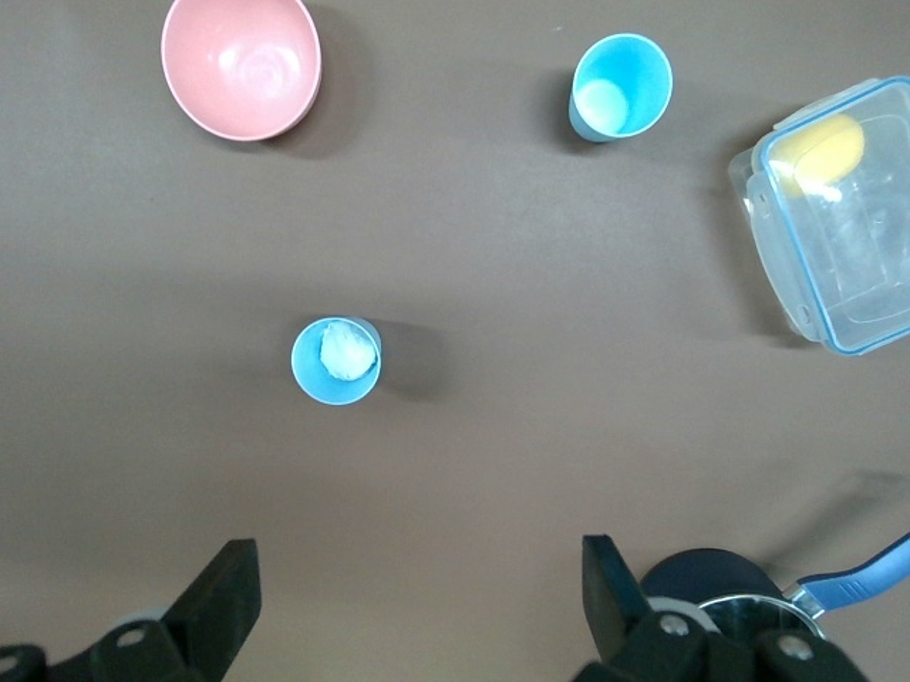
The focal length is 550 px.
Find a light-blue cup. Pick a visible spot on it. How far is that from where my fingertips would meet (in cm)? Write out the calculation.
Where the fingertips would meet: pixel (422, 543), depth ~ 16.4 cm
Light-blue cup: pixel (623, 77), depth ~ 49.4 cm
Forward = object depth - fingertip depth = 49.4 - 16.4 = 33.0 cm
Right of the fingertips ~ 16.0 cm
Down from the fingertips ~ -30.0 cm
Straight-line distance = sqrt(forward**2 + right**2 + down**2) = sqrt(33.0**2 + 16.0**2 + (-30.0)**2) = 47.4 cm
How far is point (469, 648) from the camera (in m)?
0.624
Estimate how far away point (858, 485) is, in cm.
57.5
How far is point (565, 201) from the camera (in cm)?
53.1
